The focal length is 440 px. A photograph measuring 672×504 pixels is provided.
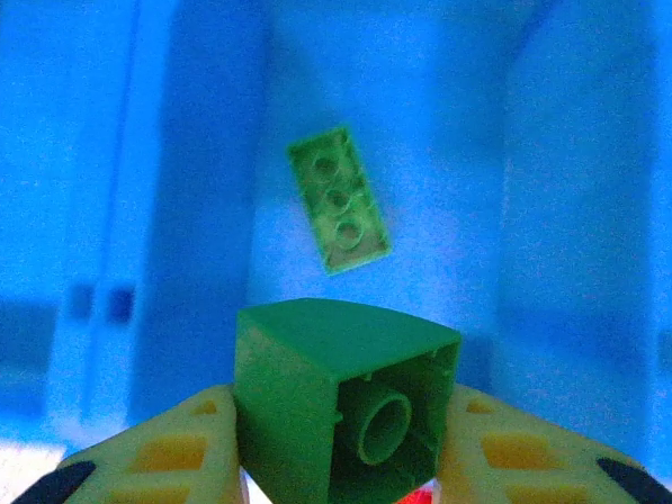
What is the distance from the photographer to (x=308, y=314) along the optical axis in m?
0.085

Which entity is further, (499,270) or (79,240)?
(499,270)

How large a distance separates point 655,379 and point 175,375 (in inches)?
5.25

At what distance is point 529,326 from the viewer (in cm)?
18.3

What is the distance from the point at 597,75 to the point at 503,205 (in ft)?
0.260

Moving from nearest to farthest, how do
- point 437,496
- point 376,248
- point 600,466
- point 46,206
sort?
point 600,466 → point 437,496 → point 376,248 → point 46,206

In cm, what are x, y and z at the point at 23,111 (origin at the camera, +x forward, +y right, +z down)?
(23.2, -16.7, -7.5)

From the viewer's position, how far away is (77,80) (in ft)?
0.763

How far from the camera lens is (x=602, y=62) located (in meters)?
0.147

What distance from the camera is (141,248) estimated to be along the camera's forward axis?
0.115 metres

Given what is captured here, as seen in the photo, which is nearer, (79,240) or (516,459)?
(516,459)

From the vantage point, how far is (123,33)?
120 mm

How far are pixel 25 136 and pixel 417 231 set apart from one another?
21.2cm

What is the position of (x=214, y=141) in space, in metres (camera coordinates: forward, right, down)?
(0.160, -0.044, -0.041)

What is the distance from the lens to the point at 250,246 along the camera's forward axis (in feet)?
0.722

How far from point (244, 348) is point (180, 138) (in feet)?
0.256

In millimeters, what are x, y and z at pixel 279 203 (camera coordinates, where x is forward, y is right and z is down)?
(224, -29, -25)

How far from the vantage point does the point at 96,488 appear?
0.058 metres

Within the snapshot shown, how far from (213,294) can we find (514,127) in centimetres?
16.1

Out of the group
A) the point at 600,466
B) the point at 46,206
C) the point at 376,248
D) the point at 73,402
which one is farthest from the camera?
the point at 46,206

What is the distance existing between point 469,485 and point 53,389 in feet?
0.344

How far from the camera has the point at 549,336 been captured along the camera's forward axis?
16.7 cm

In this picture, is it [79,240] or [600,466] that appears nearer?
[600,466]
